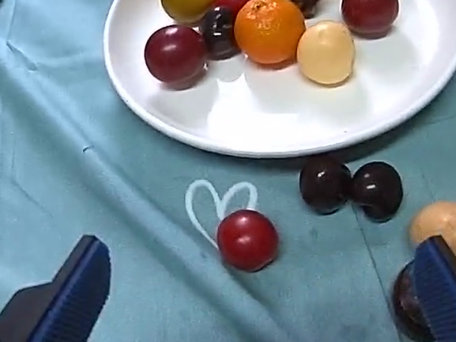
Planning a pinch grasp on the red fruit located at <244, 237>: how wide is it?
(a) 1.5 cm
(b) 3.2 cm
b
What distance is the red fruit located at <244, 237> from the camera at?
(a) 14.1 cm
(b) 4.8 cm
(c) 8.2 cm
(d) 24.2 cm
d
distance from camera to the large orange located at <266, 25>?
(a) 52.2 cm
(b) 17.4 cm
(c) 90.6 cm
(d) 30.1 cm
d
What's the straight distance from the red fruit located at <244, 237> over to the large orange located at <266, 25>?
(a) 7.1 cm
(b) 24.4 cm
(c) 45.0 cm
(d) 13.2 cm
d
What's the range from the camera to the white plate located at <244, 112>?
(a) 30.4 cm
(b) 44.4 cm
a
